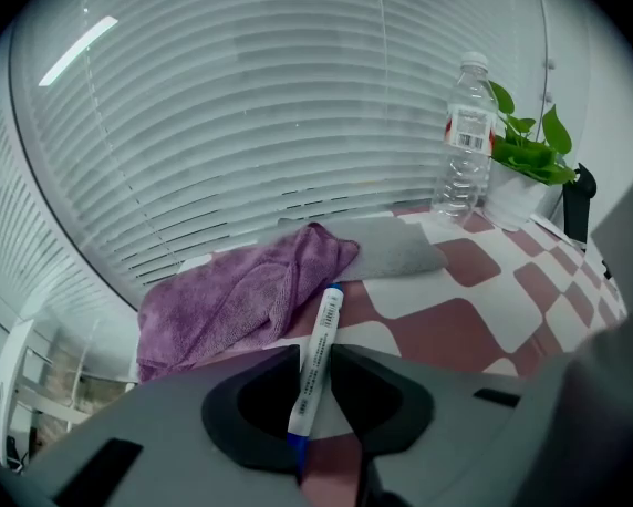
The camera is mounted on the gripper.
Question: Please identify which of the point at (189,361) and the grey mat at (385,249) is nearest the camera.
Answer: The point at (189,361), I think.

Question: Along the camera's optical axis, how much farther is the point at (246,230) than the white marker pen at (324,314)? Roughly is fine.
Answer: The point at (246,230) is 125 millimetres farther back.

Question: the depth at the point at (200,322)? Roughly is fine.
Answer: Roughly 109 millimetres.

Question: Please compute the straight-line distance between the grey mat at (385,249) and the white marker pen at (324,314). Roughly is fine.
Answer: Around 103 millimetres.

Question: Looking at this photo, what's the depth of the point at (291,306)? Roughly is fine.
Answer: The depth is 115 millimetres.

Question: How far from the point at (257,210) is the point at (246,230)? Roughly is fine.
Answer: Around 37 millimetres, point to point.

